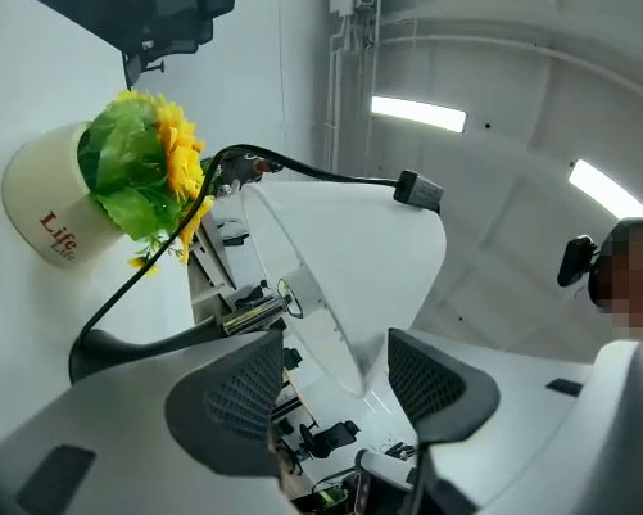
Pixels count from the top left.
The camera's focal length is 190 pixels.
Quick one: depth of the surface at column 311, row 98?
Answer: 8.4 ft
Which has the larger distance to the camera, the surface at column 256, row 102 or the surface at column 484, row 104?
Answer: the surface at column 256, row 102
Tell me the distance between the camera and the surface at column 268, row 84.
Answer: 7.1 ft
